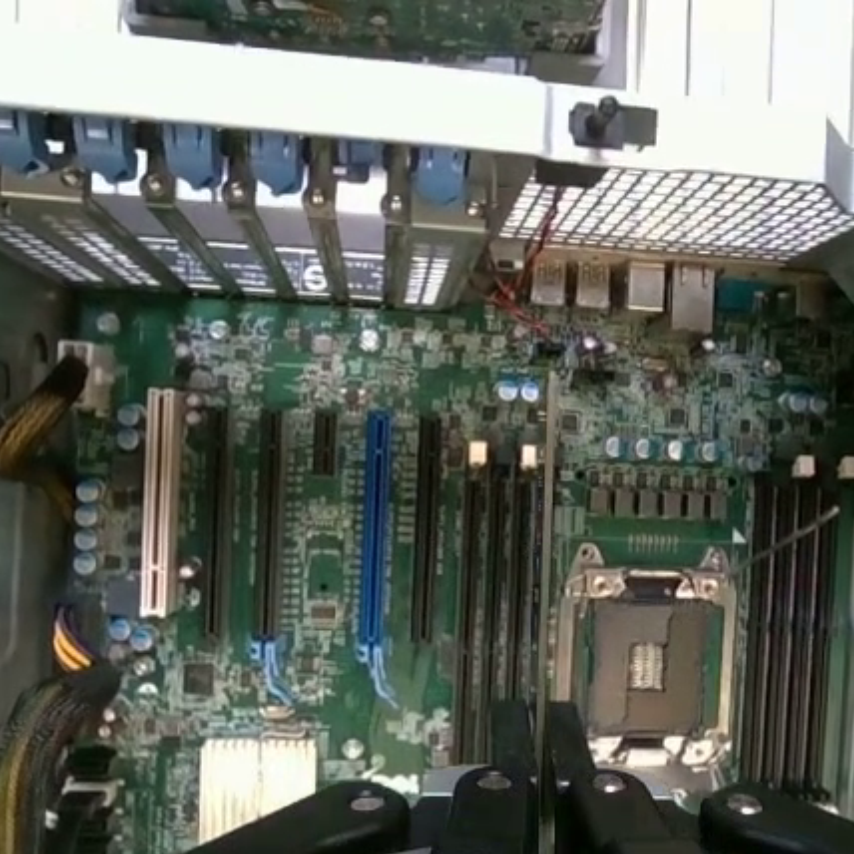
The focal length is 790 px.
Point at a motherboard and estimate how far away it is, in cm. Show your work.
Location: (366, 527)
Opposite edges: (72, 587), (742, 566)
Apparent span = sqrt((742 - 72)**2 + (587 - 566)**2) = 670 px
Actual span ~ 27.2 cm
Distance from the camera = focal length * actual span / apparent span = 790 * 27.2 / 670 = 32.1 cm
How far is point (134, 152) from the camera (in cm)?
19.0
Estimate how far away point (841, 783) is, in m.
0.339
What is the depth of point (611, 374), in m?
0.316
